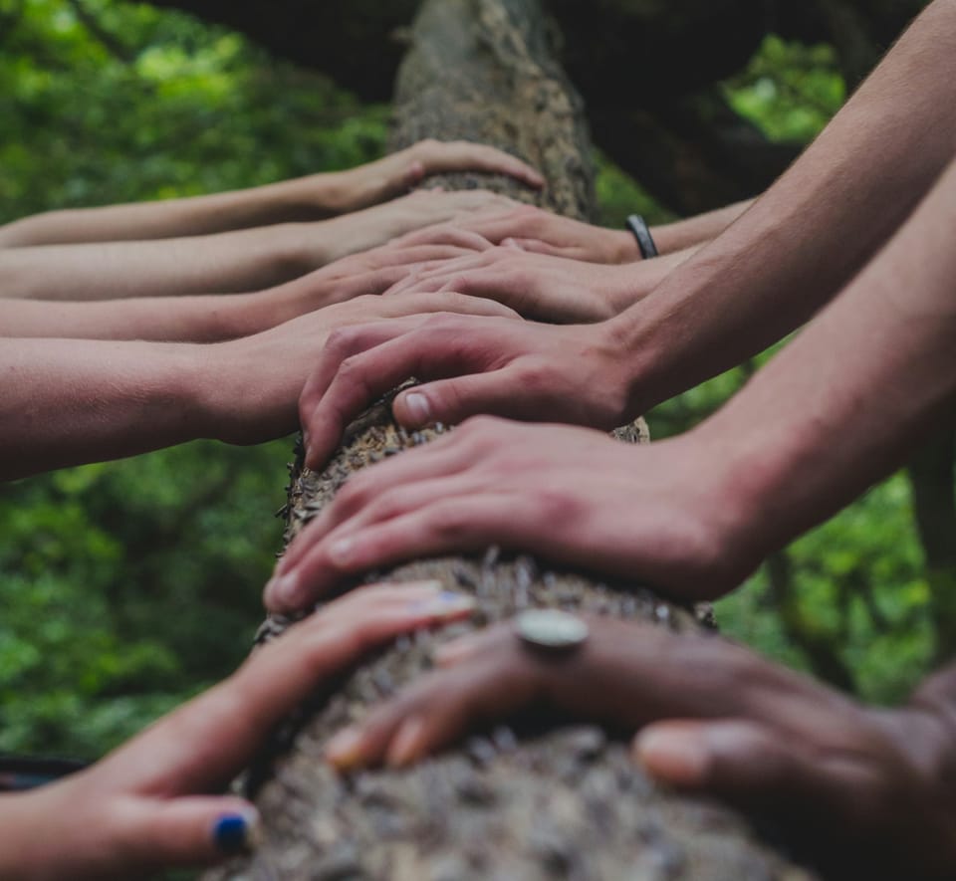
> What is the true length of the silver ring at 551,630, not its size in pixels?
~0.021 m
